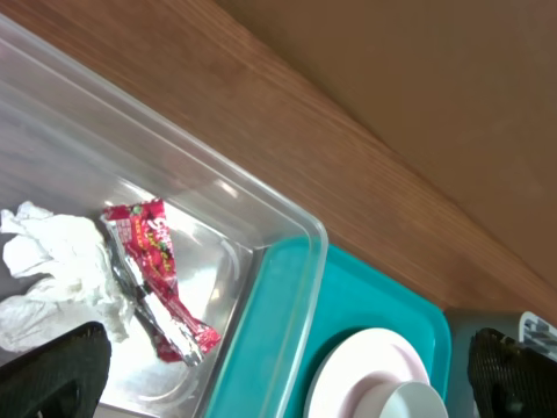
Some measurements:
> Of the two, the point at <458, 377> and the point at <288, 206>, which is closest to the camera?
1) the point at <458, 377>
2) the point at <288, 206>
2) the point at <288, 206>
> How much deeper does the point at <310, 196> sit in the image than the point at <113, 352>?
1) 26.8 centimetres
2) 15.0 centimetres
2) 15.0 centimetres
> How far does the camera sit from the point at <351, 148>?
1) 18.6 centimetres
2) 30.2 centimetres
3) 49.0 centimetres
3) 49.0 centimetres
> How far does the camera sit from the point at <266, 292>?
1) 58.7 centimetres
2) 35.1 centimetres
2) 35.1 centimetres
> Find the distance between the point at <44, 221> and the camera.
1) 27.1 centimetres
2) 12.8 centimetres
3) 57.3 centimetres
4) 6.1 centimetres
1) 27.1 centimetres
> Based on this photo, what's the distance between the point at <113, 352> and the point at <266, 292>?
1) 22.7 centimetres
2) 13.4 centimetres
2) 13.4 centimetres
